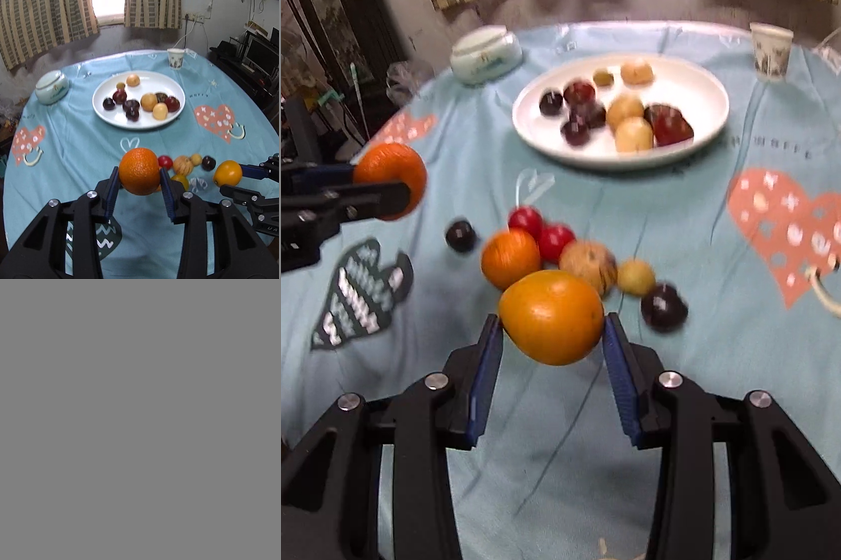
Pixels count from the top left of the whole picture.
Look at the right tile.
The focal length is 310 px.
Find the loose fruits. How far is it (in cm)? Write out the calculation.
Pixel: (549, 253)
Opposite edges: (542, 257), (564, 224)
Span in the image = √((564 - 542)² + (257 - 224)²) = 40 px
Real span ≈ 3.1 cm
Depth = focal length · real span / span in the image = 310 · 3.1 / 40 = 24.0 cm
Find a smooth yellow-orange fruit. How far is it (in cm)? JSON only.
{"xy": [552, 316], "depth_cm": 10.4}
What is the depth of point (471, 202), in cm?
31.3
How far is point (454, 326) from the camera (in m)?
0.235
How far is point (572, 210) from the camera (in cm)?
27.3
